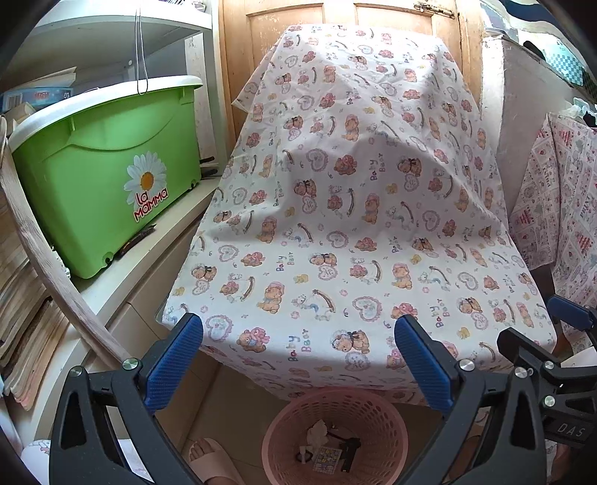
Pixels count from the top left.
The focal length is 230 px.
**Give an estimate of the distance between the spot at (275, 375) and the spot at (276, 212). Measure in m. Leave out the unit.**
0.24

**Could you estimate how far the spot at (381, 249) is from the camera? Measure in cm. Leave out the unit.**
32

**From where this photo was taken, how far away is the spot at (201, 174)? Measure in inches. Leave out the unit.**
22

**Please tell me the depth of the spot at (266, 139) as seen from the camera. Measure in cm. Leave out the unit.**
40

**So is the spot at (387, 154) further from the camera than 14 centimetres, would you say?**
yep

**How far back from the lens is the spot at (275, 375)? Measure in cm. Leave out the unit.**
28

